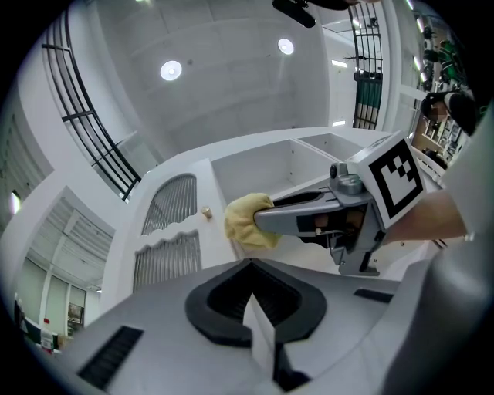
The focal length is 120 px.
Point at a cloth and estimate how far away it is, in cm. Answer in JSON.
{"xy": [245, 221], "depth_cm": 15.4}
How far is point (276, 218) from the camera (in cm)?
12.7
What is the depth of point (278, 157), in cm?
54.8
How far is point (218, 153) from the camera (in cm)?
120.1
